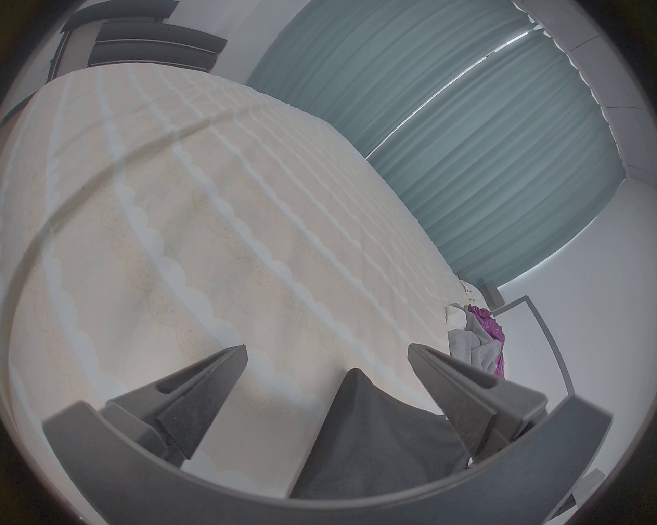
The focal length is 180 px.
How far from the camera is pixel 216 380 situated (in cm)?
6.0

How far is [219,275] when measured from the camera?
0.122 meters

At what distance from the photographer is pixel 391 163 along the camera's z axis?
1248mm

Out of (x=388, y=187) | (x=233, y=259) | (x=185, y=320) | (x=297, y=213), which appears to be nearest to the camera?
(x=185, y=320)

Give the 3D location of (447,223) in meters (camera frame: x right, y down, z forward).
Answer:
(0.993, -0.335, 1.284)

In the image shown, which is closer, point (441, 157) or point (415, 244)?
point (415, 244)

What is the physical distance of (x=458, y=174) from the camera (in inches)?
42.27

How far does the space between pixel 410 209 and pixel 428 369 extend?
5.022 ft

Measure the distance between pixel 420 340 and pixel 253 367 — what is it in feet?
0.921

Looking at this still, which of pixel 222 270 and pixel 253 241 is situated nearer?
pixel 222 270

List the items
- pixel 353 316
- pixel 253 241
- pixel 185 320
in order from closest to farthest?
pixel 185 320, pixel 253 241, pixel 353 316

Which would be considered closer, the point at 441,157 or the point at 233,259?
the point at 233,259

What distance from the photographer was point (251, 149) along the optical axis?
0.775ft

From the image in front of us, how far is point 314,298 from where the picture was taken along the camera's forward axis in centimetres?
17.5

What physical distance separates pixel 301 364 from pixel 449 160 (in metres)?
1.570

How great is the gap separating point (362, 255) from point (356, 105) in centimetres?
150.8

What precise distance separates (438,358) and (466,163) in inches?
62.06

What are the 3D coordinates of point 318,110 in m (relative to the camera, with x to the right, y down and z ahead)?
(-0.080, -1.325, 1.235)

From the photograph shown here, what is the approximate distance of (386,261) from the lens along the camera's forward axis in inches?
13.54

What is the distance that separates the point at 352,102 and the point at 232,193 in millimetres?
1570

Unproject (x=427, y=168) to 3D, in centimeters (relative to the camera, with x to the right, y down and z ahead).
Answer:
(77.0, -73.0, 115.5)

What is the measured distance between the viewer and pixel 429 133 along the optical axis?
40.14 inches

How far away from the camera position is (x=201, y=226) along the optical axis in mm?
129
